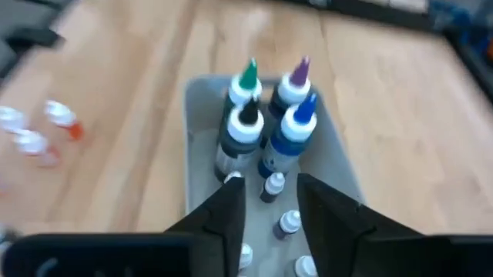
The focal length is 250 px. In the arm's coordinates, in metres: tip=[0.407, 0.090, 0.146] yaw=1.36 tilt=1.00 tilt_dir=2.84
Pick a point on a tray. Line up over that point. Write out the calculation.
Tray: at (324, 162)
Where the gripper would land: (235, 255)
Error right in the picture ≈ 0.081 m
Error up in the picture ≈ 0.077 m
Picture right, in the arm's axes = (cos(yaw), sin(yaw)) = (cos(1.36), sin(1.36)) = (0.209, 0.978)
Picture up, in the arm's axes = (-sin(yaw), cos(yaw)) = (-0.978, 0.209)
Move = error right × picture right + error up × picture up = 0.081 × (0.209, 0.978) + 0.077 × (-0.978, 0.209) = (-0.058, 0.095) m
Target = tip + move = (0.407, 0.090) + (-0.058, 0.095) = (0.349, 0.185) m
Distance to move = √((-0.058)² + 0.095²) = 0.111 m
Lined up already (within 0.02 m)? 0.111 ≥ 0.02, so no
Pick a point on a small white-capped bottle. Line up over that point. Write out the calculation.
Small white-capped bottle: at (33, 145)
Where the gripper would land: (235, 255)
Error right in the picture ≈ -0.184 m
Error up in the picture ≈ 0.073 m
Picture right, in the arm's axes = (cos(yaw), sin(yaw)) = (cos(1.36), sin(1.36)) = (0.209, 0.978)
Picture up, in the arm's axes = (-sin(yaw), cos(yaw)) = (-0.978, 0.209)
Move = error right × picture right + error up × picture up = -0.184 × (0.209, 0.978) + 0.073 × (-0.978, 0.209) = (-0.110, -0.165) m
Target = tip + move = (0.407, 0.090) + (-0.110, -0.165) = (0.297, -0.075) m
Distance to move = √((-0.110)² + (-0.165)²) = 0.198 m
Lined up already (within 0.02 m)? 0.198 ≥ 0.02, so no
